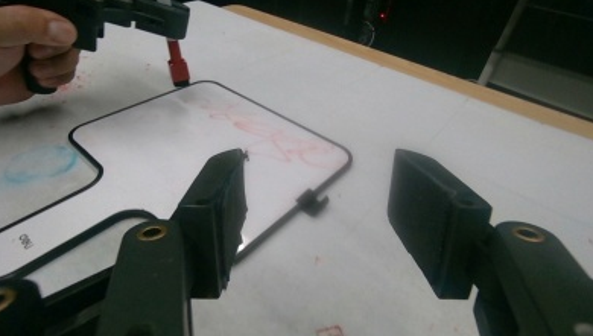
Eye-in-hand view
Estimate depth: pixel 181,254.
6.3 cm
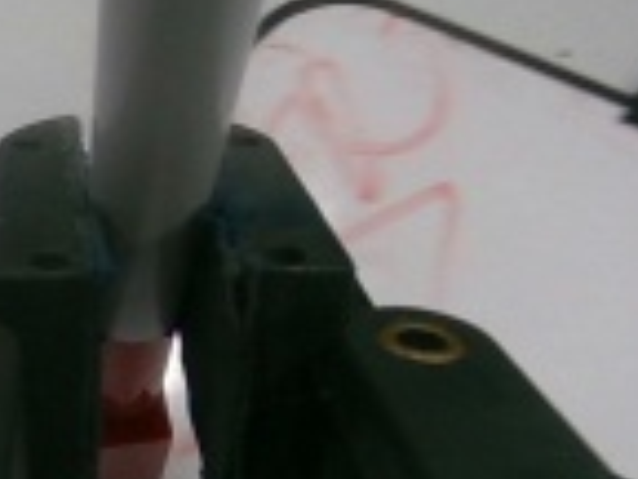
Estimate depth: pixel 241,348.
7.9 cm
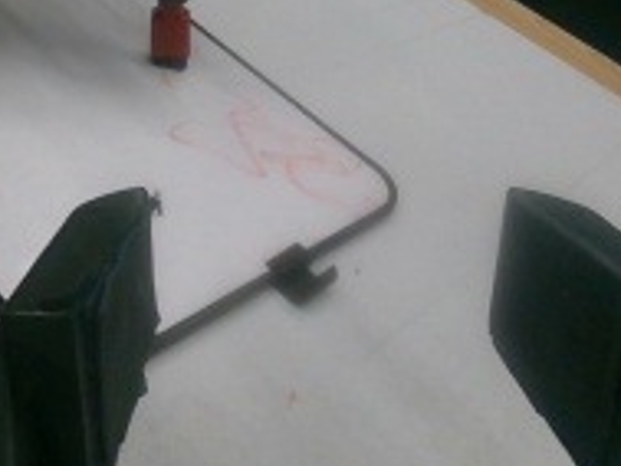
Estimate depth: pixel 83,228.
8.8 cm
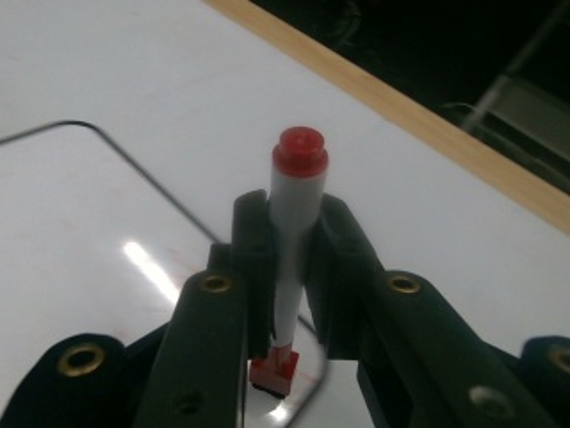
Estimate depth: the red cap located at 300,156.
7.8 cm
